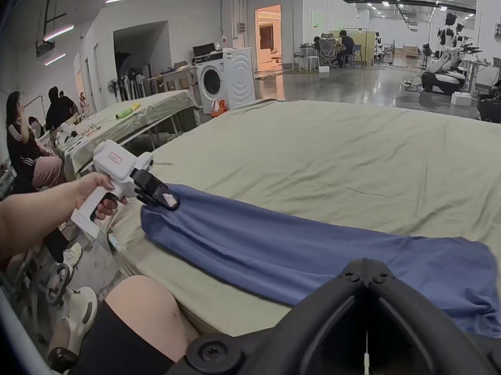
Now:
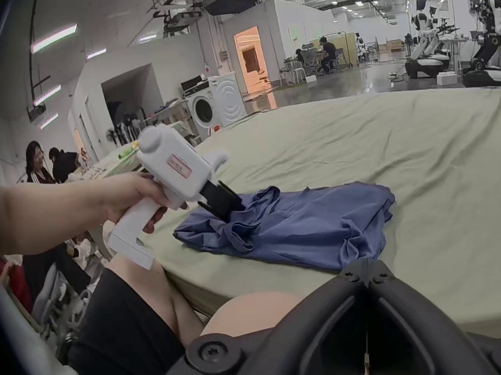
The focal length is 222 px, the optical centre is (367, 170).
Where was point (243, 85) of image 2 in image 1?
[255, 62]
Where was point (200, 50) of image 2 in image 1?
[219, 17]
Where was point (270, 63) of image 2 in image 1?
[286, 45]
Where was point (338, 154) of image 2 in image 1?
[374, 183]
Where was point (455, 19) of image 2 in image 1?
[479, 41]
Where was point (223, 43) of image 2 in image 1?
[243, 15]
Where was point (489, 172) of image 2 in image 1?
out of view
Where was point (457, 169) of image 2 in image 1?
[497, 228]
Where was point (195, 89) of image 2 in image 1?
[208, 58]
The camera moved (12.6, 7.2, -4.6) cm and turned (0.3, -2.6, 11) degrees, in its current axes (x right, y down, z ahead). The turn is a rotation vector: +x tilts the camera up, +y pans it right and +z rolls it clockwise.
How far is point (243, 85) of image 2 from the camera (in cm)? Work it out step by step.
Same point in image 1: (255, 62)
Lens distortion: too large to triangulate
Depth ≈ 721.4 cm
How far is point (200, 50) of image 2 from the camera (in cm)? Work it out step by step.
Same point in image 1: (219, 17)
Lens distortion: too large to triangulate
Depth ≈ 582.7 cm
